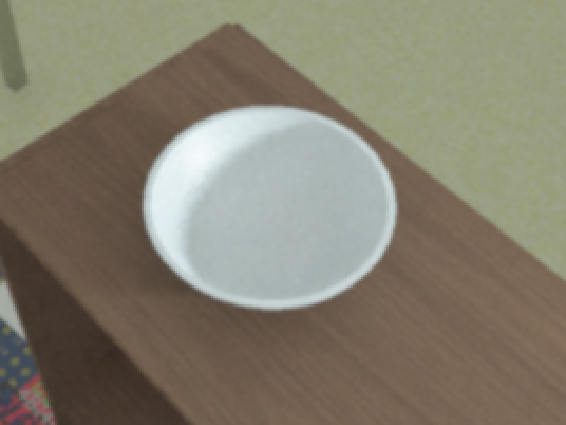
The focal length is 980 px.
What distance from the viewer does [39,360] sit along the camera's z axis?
1.819ft

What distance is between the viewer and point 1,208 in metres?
0.419

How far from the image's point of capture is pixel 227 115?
0.421m

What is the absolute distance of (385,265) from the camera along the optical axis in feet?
1.346

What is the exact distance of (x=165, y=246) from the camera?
1.260ft

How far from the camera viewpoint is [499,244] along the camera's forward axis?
41.9 centimetres
